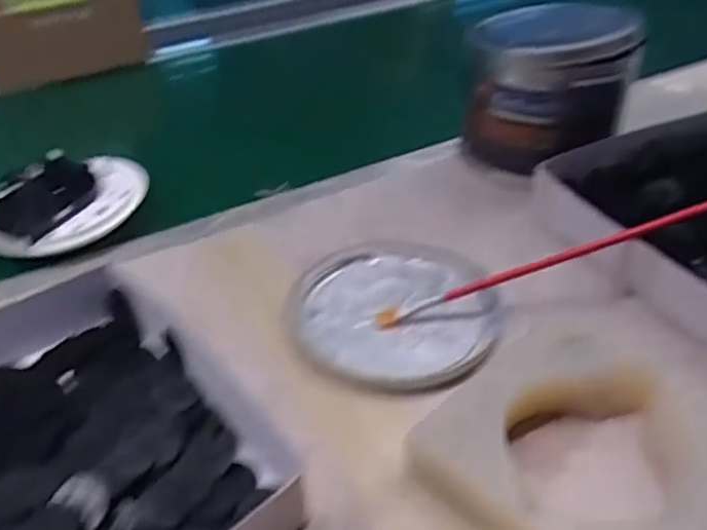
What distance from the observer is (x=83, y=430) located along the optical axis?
0.335 meters

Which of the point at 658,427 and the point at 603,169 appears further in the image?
the point at 603,169

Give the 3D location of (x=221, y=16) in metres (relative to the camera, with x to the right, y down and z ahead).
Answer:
(-0.226, -0.424, 1.115)

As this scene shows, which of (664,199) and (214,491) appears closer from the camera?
(214,491)

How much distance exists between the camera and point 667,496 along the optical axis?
0.297 meters

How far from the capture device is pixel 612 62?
469 millimetres

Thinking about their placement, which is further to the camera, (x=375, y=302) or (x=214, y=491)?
(x=375, y=302)

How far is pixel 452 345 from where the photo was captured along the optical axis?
1.303 feet

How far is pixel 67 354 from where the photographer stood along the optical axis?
15.53 inches

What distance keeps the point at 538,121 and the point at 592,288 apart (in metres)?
0.147

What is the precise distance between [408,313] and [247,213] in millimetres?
172

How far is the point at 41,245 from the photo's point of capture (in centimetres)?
45.7

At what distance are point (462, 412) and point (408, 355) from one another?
69 millimetres

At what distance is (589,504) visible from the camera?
0.978ft

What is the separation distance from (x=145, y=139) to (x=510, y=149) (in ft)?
2.251

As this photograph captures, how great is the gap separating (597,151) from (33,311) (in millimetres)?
409

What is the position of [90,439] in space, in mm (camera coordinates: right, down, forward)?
(-134, 89, 330)

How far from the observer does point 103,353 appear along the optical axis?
390mm

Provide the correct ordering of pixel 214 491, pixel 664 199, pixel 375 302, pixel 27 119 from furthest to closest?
pixel 27 119 > pixel 664 199 > pixel 375 302 > pixel 214 491

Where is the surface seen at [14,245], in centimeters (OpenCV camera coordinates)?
(-24.3, -1.4, 46.3)

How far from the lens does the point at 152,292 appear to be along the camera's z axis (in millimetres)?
399

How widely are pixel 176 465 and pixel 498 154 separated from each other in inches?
13.44

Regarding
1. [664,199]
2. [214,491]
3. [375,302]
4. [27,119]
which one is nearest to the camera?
[214,491]
